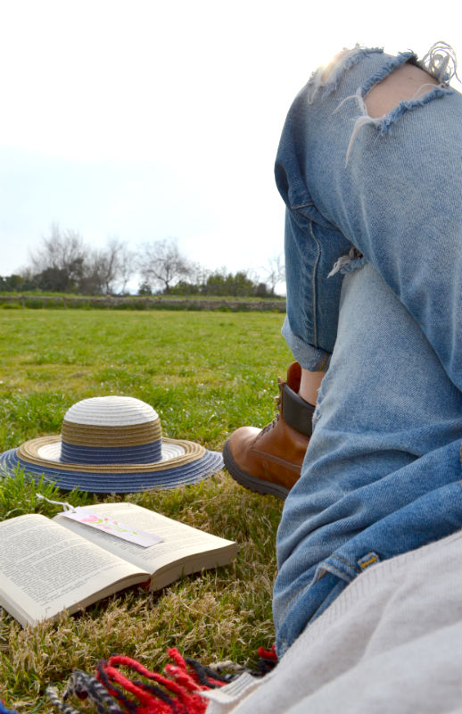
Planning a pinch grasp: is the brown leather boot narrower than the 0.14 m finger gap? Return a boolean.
True
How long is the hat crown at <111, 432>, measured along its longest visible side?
0.16 m.
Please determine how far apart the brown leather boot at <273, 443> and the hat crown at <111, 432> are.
0.28 m.
